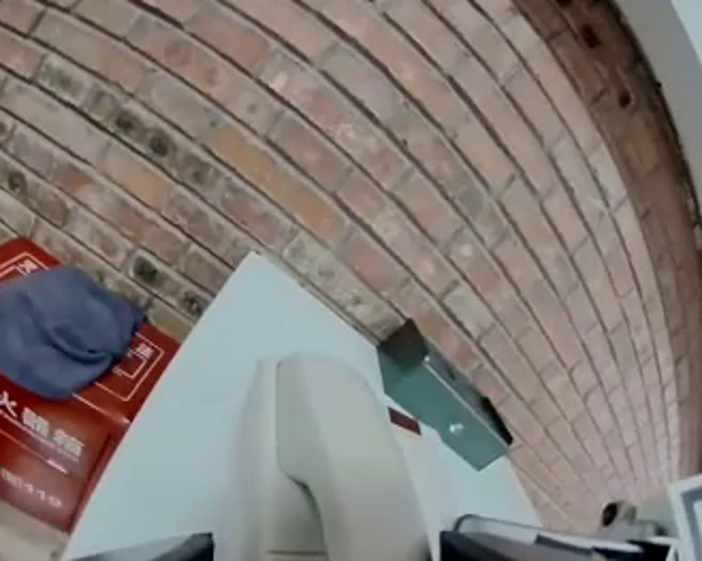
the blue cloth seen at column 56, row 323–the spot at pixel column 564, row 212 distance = 79 cm
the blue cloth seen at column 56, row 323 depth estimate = 33 cm
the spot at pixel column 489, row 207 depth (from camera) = 51 cm
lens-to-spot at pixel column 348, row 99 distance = 45 cm
